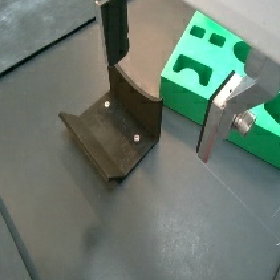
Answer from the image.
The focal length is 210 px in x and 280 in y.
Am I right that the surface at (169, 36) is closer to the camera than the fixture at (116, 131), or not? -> no
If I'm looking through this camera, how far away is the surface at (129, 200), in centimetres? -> 29.9 cm
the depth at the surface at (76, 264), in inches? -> 10.4 in
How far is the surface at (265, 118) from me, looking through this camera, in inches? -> 11.7 in
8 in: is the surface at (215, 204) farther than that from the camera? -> yes
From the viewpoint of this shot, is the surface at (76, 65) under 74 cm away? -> yes
